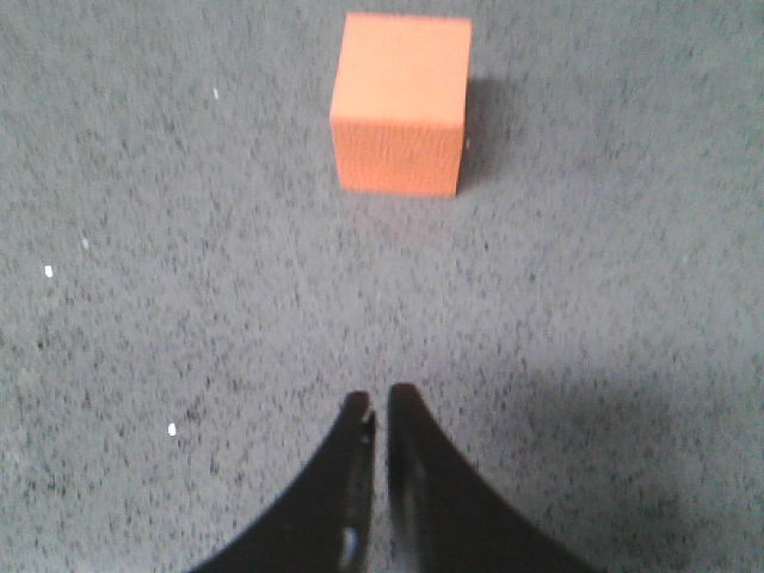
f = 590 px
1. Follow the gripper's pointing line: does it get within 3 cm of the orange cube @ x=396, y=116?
Nope
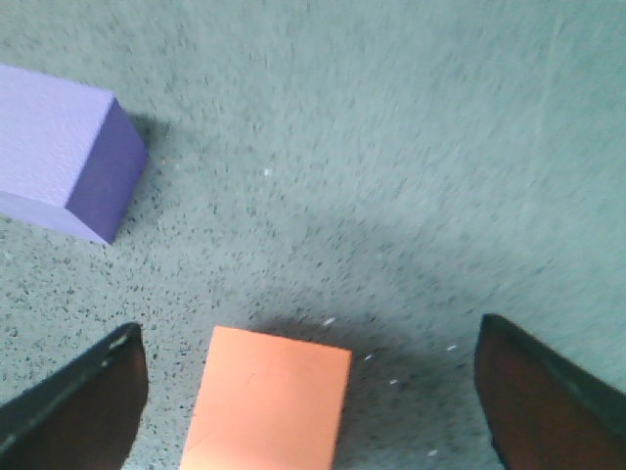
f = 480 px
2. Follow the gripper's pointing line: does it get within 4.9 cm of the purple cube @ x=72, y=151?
Nope
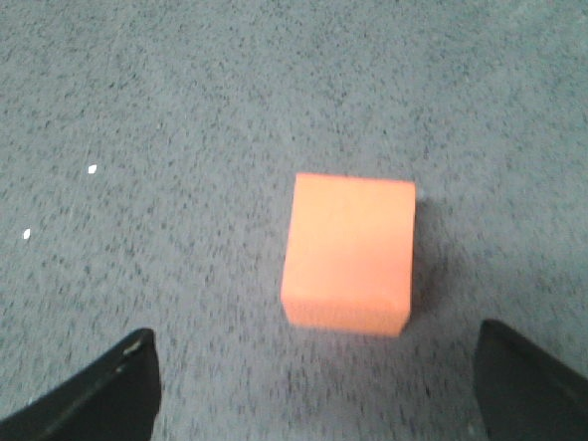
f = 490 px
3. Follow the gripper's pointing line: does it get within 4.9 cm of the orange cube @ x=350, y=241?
Yep
